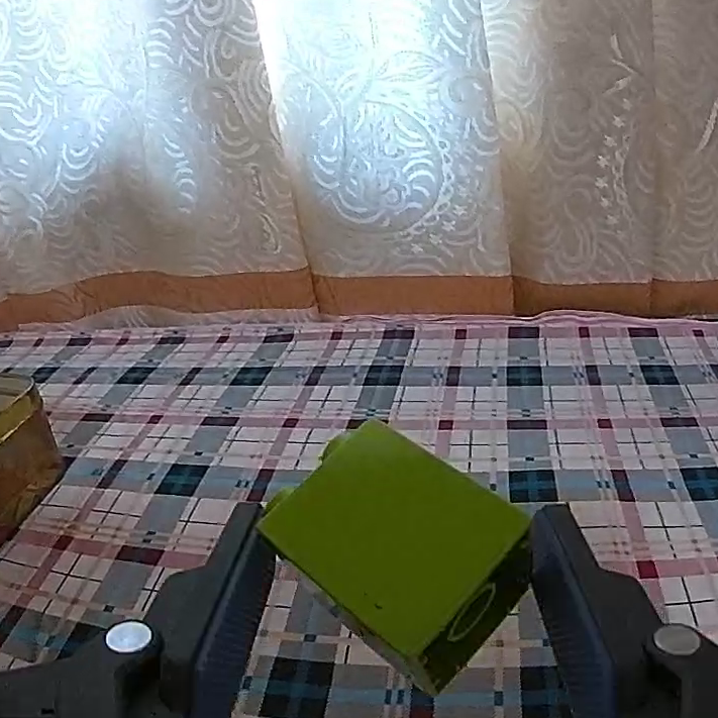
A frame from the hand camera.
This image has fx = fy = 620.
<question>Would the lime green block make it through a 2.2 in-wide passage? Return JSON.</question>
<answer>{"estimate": true}</answer>
